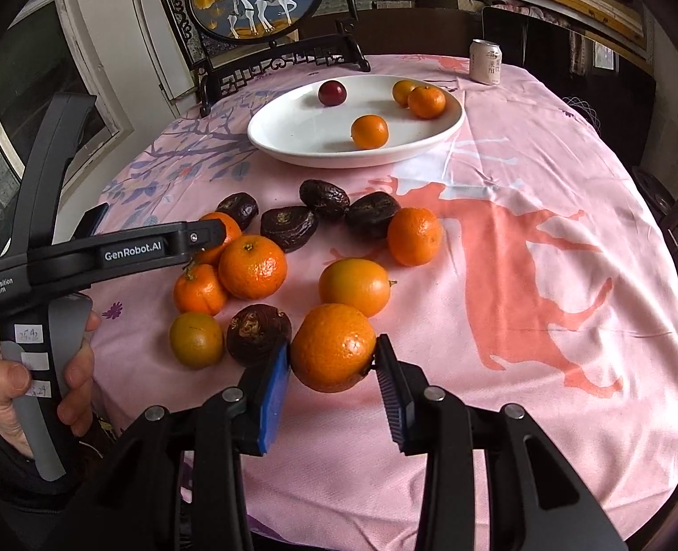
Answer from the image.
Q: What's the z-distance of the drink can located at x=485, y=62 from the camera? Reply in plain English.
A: The picture puts the drink can located at x=485, y=62 at a depth of 33.6 cm.
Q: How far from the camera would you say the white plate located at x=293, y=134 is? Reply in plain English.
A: In this image, the depth of the white plate located at x=293, y=134 is roughly 30.2 cm.
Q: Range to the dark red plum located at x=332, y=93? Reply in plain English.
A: The distance between the lens and the dark red plum located at x=332, y=93 is 31.9 cm.
